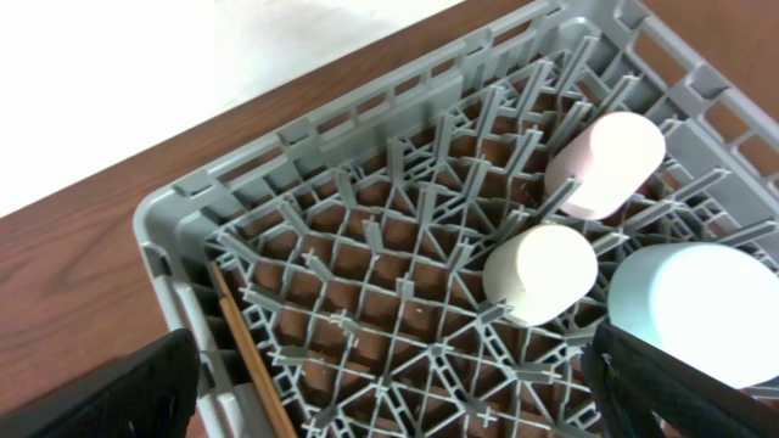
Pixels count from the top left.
Operator: Cropping away the half of the image with the white cup near (539, 273), which half would be kept, left or right?
Robot: Left.
Operator: If the pink cup near (612, 157) slid sideways at a constant speed, which way, left or right, would get it out of the photo sooner?
Robot: Right.
